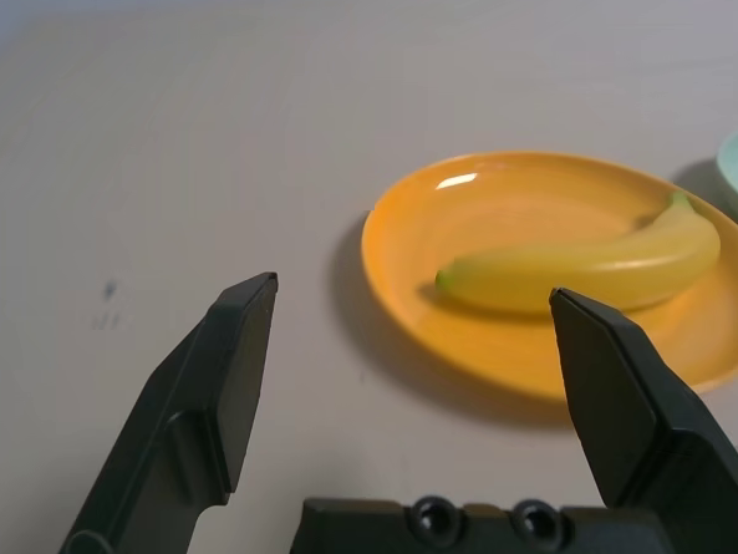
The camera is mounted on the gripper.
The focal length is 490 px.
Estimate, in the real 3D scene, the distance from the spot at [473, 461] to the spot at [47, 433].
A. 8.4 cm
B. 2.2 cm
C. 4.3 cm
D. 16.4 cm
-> D.
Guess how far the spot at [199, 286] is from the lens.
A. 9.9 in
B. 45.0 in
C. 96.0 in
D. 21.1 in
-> A.
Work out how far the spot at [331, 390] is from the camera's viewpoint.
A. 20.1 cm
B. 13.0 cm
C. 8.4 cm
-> A.
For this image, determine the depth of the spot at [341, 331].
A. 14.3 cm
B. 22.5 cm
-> B.
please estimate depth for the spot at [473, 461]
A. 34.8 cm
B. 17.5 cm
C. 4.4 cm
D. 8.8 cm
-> B.
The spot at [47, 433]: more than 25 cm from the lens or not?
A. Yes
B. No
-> B.
